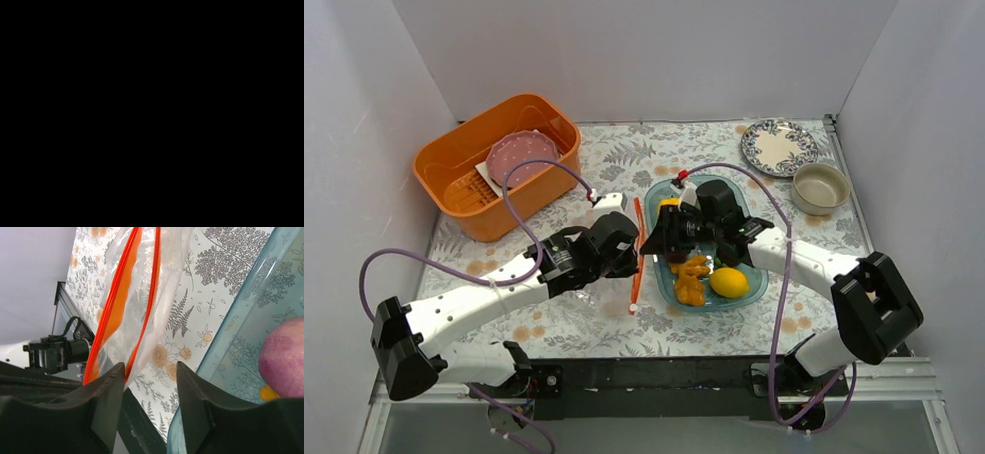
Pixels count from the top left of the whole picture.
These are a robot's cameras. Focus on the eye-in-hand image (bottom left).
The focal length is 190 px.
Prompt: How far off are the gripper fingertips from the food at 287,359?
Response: 10.1 cm.

